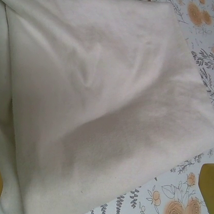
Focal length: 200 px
**Question:** Would the gripper still be short of the folded cream t-shirt seen at (94, 95) after advancing 6 inches in the direction it points?
**Answer:** No

